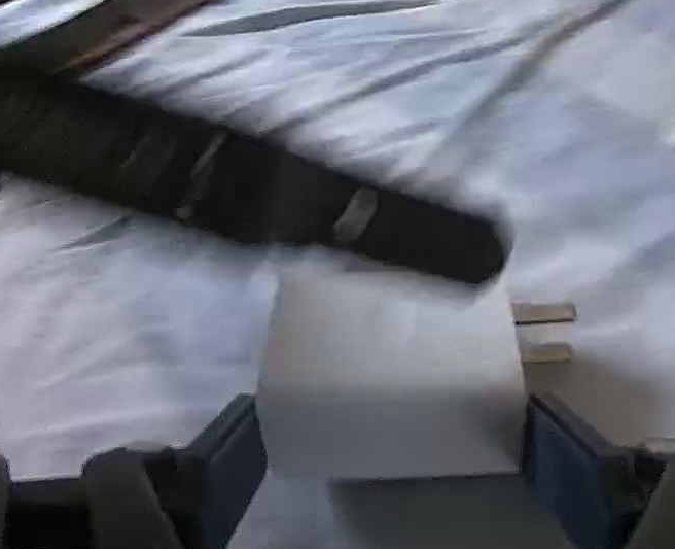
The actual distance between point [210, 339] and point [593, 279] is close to 10 cm.
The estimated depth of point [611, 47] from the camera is 29 cm.
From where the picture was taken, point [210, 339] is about 21 cm away.
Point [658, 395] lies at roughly 16 cm from the camera.
